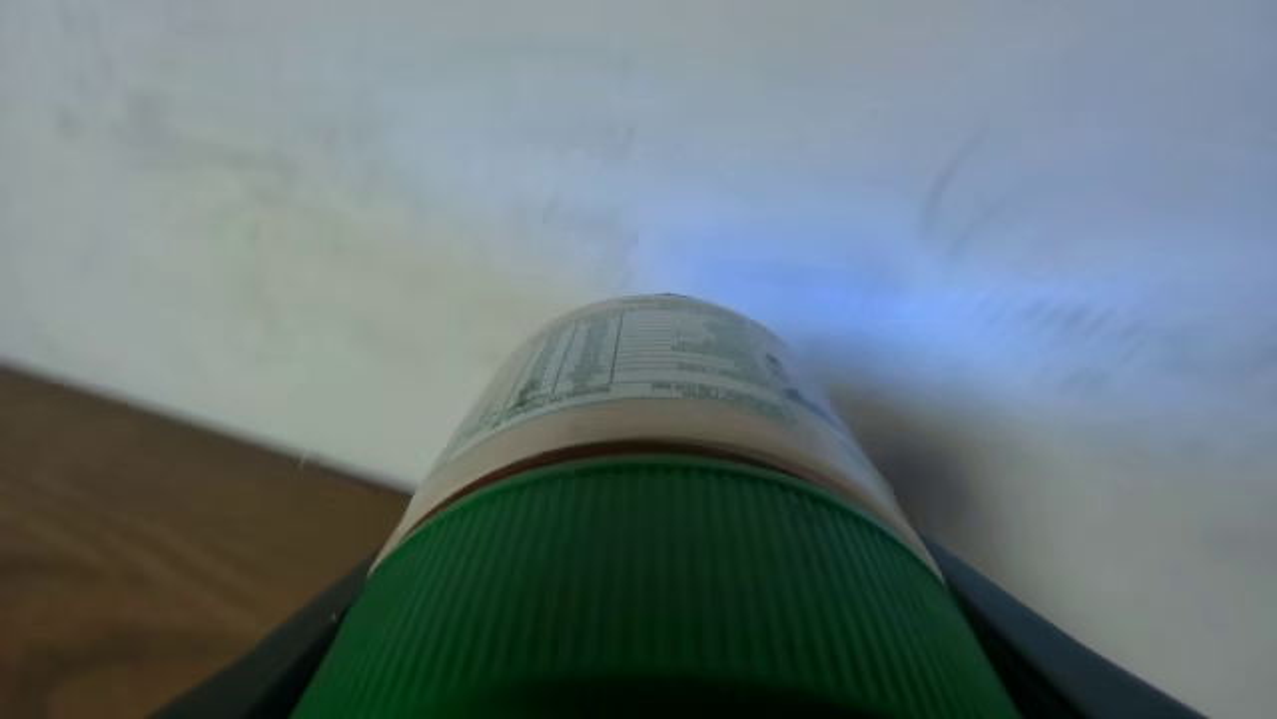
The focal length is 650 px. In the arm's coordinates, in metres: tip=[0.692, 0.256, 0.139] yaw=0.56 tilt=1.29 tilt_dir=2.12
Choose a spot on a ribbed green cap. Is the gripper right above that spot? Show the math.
Ribbed green cap: at (649, 580)
Where the gripper would land: (630, 594)
Error right in the picture ≈ 0.001 m
Error up in the picture ≈ -0.019 m, after correcting for the viewing angle (in raw pixels, the point is above the landing spot)
Picture right, in the arm's axes = (cos(yaw), sin(yaw)) = (cos(0.56), sin(0.56)) = (0.847, 0.531)
Picture up, in the arm's axes = (-sin(yaw), cos(yaw)) = (-0.531, 0.847)
Move = error right × picture right + error up × picture up = 0.001 × (0.847, 0.531) + (-0.019) × (-0.531, 0.847) = (0.011, -0.016) m
Goal = tip + move = (0.692, 0.256) + (0.011, -0.016) = (0.703, 0.240) m
Length of the move = √(0.011² + (-0.016)²) = 0.019 m
Lined up (within 0.02 m)? 0.019 < 0.02, so yes
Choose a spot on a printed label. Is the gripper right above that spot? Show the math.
Printed label: at (639, 370)
Where the gripper would land: (630, 594)
Error right in the picture ≈ 0.000 m
Error up in the picture ≈ 0.015 m
Picture right, in the arm's axes = (cos(yaw), sin(yaw)) = (cos(0.56), sin(0.56)) = (0.847, 0.531)
Picture up, in the arm's axes = (-sin(yaw), cos(yaw)) = (-0.531, 0.847)
Move = error right × picture right + error up × picture up = 0.000 × (0.847, 0.531) + 0.015 × (-0.531, 0.847) = (-0.008, 0.013) m
Goal = tip + move = (0.692, 0.256) + (-0.008, 0.013) = (0.684, 0.269) m
Length of the move = √((-0.008)² + 0.013²) = 0.015 m
Lined up (within 0.02 m)? 0.015 < 0.02, so yes
